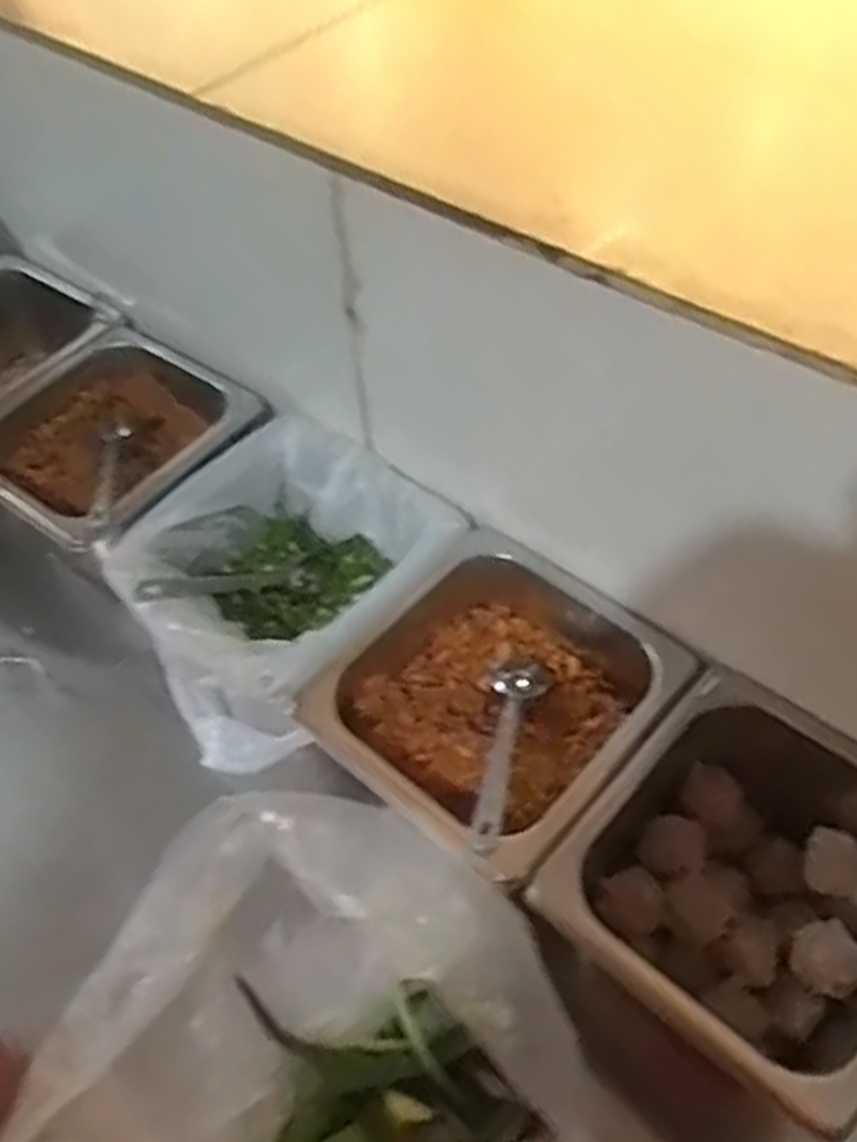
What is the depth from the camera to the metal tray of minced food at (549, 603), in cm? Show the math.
Edges: (588, 584), (394, 811)
Physical size across the line of sight ~ 17.0 cm
Size in pixels = sqrt((588 - 394)**2 + (811 - 584)**2) = 299 px
Focal length ~ 980 px
Depth = focal length * physical size / size in pixels = 980 * 17.0 / 299 = 55.7 cm
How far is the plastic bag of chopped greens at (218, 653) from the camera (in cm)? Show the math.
Edges: (414, 480), (206, 767)
Physical size across the line of sight ~ 22.9 cm
Size in pixels = sqrt((414 - 206)**2 + (767 - 480)**2) = 354 px
Depth = focal length * physical size / size in pixels = 980 * 22.9 / 354 = 63.4 cm
